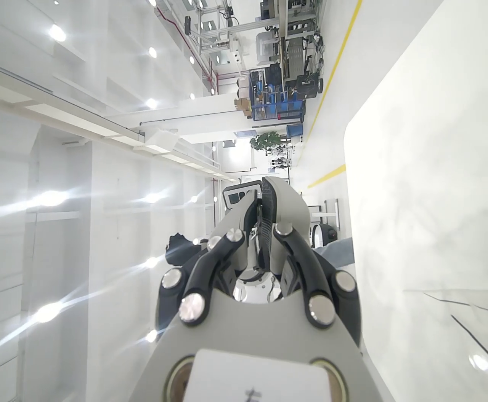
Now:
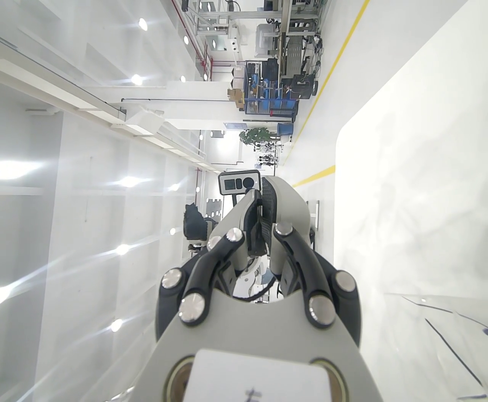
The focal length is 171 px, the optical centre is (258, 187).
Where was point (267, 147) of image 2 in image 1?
[278, 150]
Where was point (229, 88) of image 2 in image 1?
[236, 98]
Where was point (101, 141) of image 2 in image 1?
[126, 164]
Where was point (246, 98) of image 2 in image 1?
[252, 105]
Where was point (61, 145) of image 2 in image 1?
[93, 171]
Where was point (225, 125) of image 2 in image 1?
[236, 134]
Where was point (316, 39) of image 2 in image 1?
[316, 37]
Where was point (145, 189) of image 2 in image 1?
[167, 203]
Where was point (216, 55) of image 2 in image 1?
[220, 69]
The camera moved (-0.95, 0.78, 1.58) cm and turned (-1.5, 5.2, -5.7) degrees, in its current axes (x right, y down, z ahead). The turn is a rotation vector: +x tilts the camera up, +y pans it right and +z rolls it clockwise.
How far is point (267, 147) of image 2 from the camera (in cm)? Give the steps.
In image 1: (278, 150)
Lens distortion: small
Corrected for the turn = (278, 150) rotated by (1.5, -5.2, 5.7) degrees = (266, 147)
Parallax in x = 266 - 267 = -1 px, too small to triangulate
Depth ≈ 691.2 cm
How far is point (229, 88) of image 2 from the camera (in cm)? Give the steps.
In image 1: (236, 98)
Lens distortion: small
Corrected for the turn = (236, 98) rotated by (1.5, -5.2, 5.7) degrees = (229, 88)
Parallax in x = 229 - 229 = 0 px, too small to triangulate
Depth ≈ 490.7 cm
